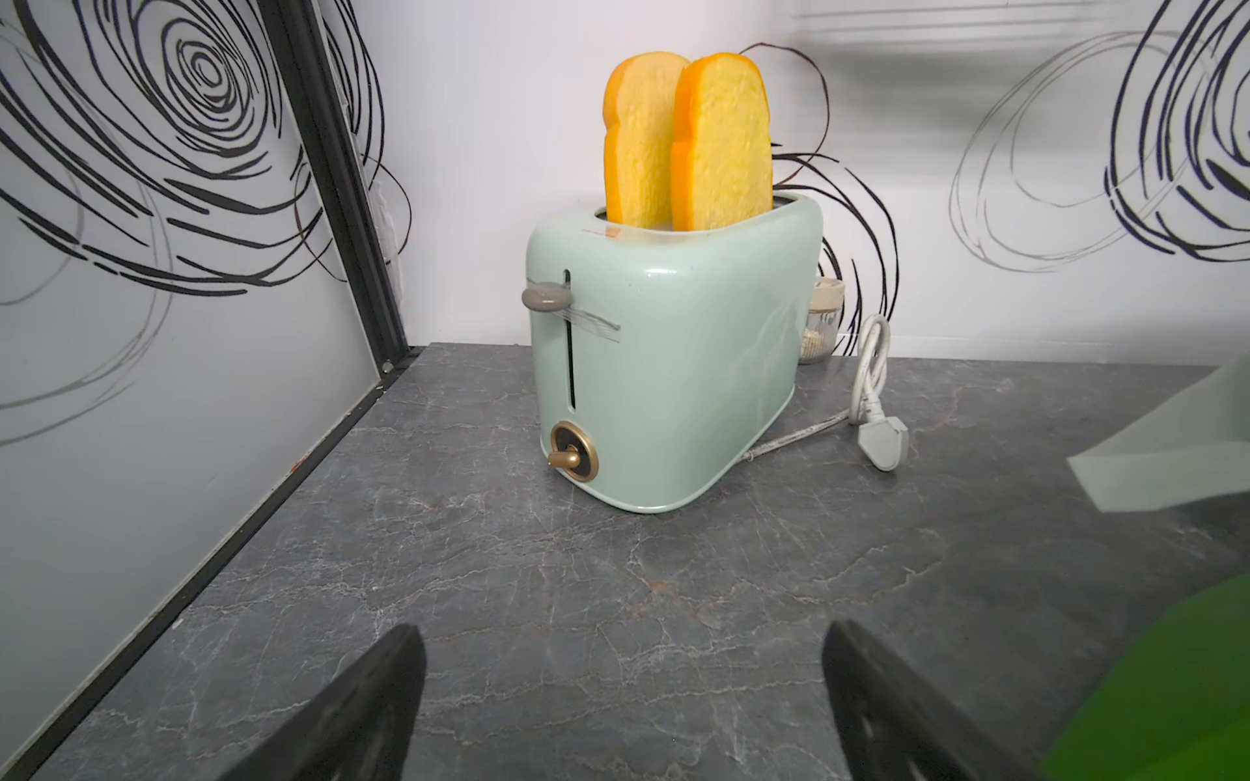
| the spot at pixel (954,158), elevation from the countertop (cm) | 17.6 |
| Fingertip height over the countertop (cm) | 12.9 |
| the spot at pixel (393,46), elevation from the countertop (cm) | 26.2 |
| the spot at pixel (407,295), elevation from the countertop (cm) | 3.3 |
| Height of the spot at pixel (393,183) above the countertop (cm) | 15.0 |
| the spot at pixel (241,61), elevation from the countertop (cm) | 24.7 |
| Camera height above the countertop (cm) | 22.3 |
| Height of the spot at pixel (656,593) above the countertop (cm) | 0.0 |
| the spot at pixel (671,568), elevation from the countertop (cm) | 0.0 |
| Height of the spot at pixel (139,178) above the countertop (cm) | 18.3 |
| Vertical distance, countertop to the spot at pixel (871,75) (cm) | 23.9 |
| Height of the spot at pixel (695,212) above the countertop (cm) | 17.0 |
